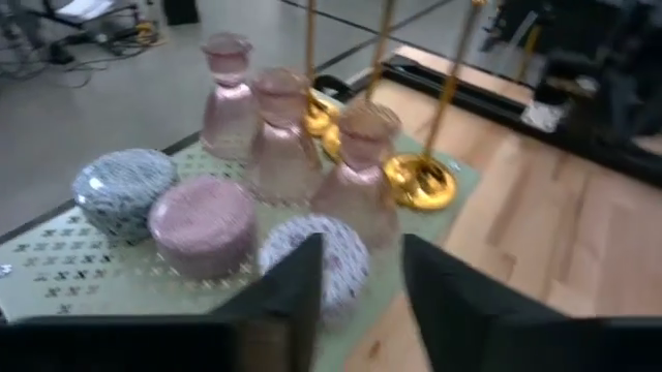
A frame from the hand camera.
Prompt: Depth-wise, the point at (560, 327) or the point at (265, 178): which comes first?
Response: The point at (560, 327)

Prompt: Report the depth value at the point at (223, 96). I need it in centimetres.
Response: Approx. 26.7 centimetres

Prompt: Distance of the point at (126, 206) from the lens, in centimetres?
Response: Approx. 19.5 centimetres

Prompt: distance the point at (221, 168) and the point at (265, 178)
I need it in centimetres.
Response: Approx. 4.5 centimetres

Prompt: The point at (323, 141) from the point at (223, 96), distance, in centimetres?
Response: Approx. 9.2 centimetres

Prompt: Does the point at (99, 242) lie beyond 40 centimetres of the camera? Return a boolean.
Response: False

